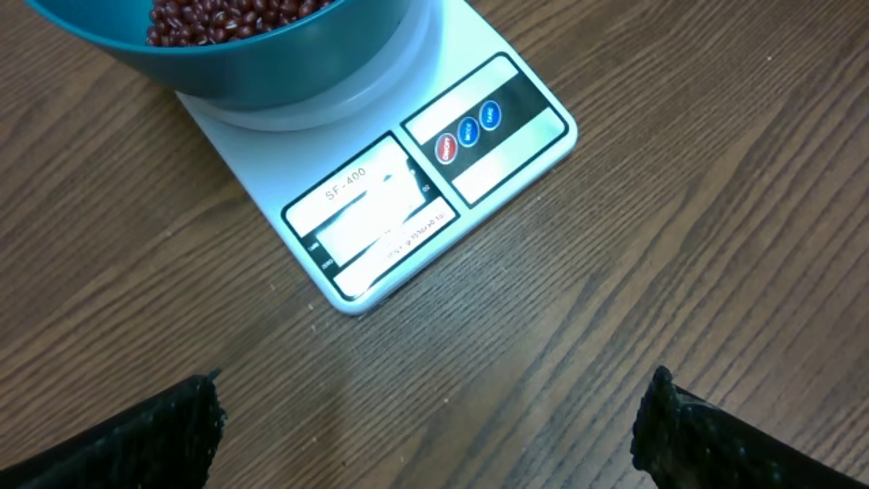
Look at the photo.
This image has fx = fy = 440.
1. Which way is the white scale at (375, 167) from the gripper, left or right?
left
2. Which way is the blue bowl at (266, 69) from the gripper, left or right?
left
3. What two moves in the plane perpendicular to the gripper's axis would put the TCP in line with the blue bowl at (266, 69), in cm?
6.0 centimetres left / 6.0 centimetres up
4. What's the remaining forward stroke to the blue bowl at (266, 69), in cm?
9.8 centimetres
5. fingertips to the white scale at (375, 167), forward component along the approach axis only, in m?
0.139 metres
